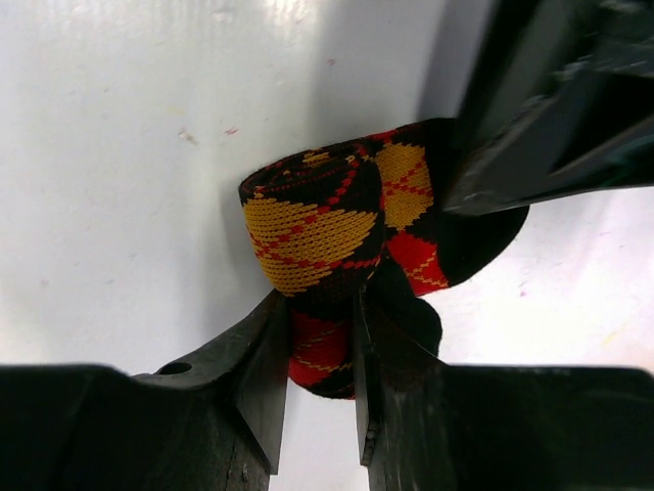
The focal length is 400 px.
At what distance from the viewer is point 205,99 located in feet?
0.44

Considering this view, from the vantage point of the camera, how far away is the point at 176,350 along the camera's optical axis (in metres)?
0.17

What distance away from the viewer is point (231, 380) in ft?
0.23

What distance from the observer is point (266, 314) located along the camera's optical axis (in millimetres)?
111

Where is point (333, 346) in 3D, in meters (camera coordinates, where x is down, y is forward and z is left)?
(0.034, 0.133, 0.001)

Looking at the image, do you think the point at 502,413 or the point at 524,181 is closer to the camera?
the point at 502,413

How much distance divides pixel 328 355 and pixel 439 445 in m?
0.10

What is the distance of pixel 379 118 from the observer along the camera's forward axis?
0.511ft

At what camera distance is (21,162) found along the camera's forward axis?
0.415 ft

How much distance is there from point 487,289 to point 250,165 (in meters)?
0.14

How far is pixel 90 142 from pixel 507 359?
237mm

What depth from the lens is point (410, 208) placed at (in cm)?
15.9

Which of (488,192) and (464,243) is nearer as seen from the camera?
(488,192)

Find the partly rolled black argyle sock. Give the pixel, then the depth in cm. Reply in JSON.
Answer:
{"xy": [322, 231], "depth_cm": 11.7}

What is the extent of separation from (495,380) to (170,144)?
0.13 m

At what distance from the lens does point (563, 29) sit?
2.93 inches

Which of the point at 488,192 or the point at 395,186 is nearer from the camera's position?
the point at 488,192

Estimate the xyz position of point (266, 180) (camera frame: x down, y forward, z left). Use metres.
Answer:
(-0.020, 0.126, 0.022)
